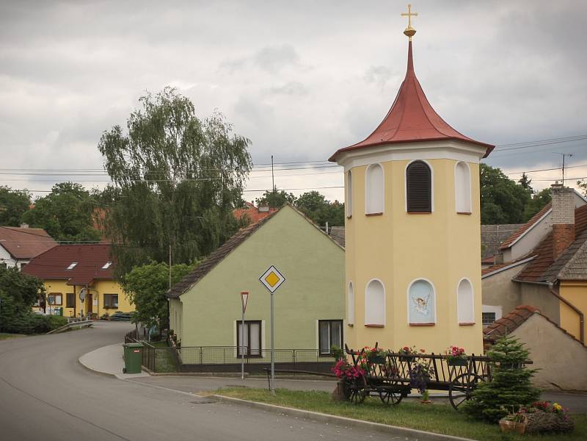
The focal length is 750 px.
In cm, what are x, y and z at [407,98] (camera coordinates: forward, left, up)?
(2045, -313, 333)

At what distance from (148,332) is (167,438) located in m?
30.9

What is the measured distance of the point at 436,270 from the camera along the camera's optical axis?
61.5ft

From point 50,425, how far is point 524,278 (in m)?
19.0

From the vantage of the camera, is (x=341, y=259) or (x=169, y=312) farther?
(x=169, y=312)

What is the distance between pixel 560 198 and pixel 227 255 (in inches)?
513

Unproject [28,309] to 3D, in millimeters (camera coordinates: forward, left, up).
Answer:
(53719, 19045, -6366)

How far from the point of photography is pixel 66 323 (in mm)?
56844

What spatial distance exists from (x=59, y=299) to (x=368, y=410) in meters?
64.4

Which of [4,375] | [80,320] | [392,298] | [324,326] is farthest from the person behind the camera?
[80,320]

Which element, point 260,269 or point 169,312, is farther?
point 169,312

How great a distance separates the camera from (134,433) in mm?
12781

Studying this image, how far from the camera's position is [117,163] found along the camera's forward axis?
4788cm

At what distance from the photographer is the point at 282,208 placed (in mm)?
30984

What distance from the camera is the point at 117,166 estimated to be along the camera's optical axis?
4778 cm

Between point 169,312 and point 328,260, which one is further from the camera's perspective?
point 169,312

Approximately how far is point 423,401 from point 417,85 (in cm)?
922

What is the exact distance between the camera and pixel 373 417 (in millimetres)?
13062

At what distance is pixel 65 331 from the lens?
55688 millimetres

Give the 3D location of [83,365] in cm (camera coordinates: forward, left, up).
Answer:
(3062, 863, -595)

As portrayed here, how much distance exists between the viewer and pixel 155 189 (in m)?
47.4

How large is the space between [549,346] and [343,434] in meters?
12.5

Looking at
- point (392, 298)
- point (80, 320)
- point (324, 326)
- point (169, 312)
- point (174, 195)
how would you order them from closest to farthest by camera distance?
point (392, 298) → point (324, 326) → point (169, 312) → point (174, 195) → point (80, 320)
